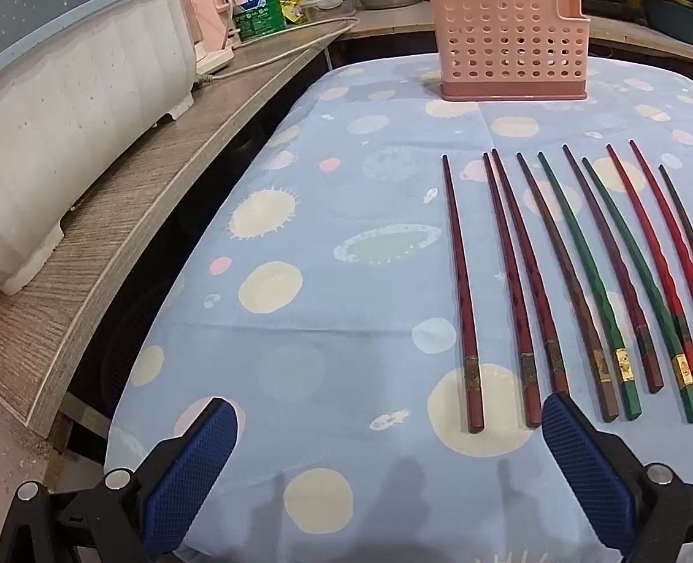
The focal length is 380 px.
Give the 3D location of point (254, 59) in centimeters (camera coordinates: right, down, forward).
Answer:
(-15.8, -35.9, 52.6)

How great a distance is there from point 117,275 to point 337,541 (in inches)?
8.46

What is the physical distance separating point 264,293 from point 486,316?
0.485ft

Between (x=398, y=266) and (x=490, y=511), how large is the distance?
0.524 feet

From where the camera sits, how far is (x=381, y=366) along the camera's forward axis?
0.202 metres

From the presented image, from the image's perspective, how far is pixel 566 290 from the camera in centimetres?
20.0

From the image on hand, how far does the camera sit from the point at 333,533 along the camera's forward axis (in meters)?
0.148

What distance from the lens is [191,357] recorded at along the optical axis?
0.237 meters

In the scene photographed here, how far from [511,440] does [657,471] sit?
0.351 ft

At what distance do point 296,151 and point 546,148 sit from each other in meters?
0.253

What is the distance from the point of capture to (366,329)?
0.723ft

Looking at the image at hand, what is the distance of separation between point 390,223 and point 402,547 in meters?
0.213

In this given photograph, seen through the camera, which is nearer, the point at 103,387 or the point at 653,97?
the point at 653,97

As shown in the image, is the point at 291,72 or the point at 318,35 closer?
the point at 291,72

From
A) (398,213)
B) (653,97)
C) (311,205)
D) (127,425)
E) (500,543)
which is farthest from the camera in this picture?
(653,97)

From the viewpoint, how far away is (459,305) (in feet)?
0.701

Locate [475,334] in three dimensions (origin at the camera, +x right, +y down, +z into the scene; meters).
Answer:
(0.071, 0.029, 0.199)

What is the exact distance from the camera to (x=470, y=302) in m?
0.212

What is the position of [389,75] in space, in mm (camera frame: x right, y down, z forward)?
(57, -306, 498)

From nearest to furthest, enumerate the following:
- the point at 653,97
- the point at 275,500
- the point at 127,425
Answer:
the point at 275,500
the point at 127,425
the point at 653,97

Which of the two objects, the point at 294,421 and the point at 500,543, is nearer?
the point at 500,543

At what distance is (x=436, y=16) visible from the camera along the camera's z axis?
0.328 meters

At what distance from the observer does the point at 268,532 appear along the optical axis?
15.4 cm
